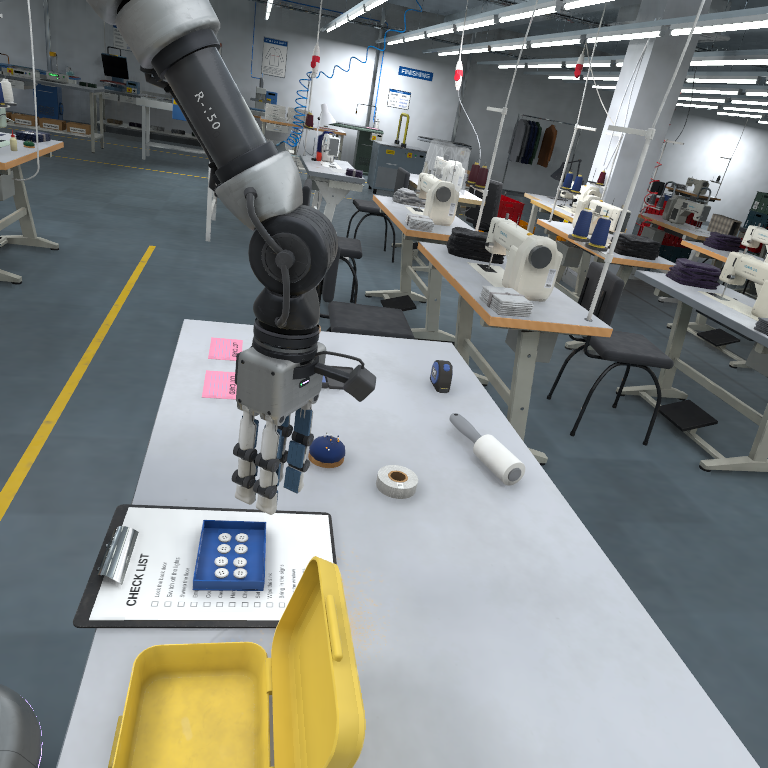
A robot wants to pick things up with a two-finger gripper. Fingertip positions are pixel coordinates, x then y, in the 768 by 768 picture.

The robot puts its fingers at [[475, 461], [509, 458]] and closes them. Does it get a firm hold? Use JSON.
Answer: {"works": true}

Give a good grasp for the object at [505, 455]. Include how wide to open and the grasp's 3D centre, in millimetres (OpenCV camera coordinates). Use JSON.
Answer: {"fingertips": [[490, 476], [529, 471]], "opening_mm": 88, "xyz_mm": [236, 168, 1126]}

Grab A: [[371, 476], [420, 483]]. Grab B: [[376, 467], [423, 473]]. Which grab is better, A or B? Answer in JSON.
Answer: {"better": "A", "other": "slips"}

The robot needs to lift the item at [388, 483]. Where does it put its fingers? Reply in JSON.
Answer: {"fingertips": [[371, 479], [421, 490]]}

